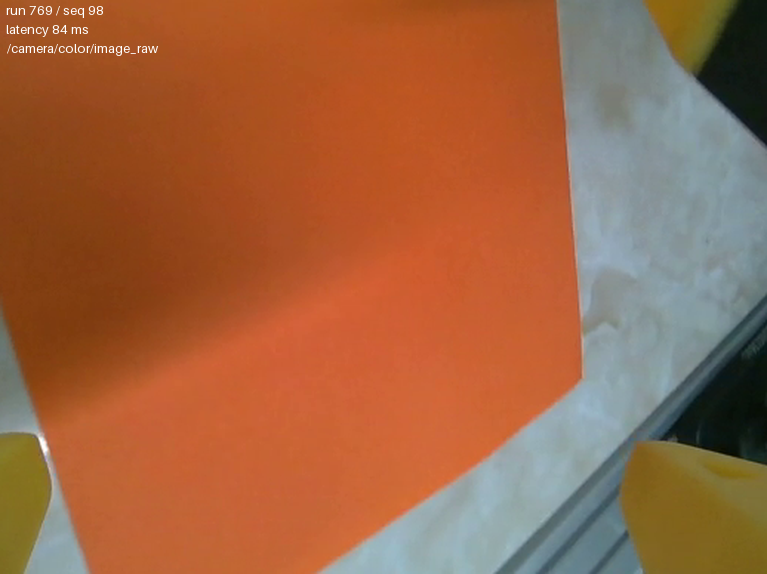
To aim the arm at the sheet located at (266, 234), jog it 17 millimetres left and 13 millimetres up.
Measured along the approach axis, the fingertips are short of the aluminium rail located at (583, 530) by 107 millimetres.
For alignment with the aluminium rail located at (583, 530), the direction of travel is right.
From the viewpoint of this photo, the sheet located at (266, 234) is 143 millimetres away.
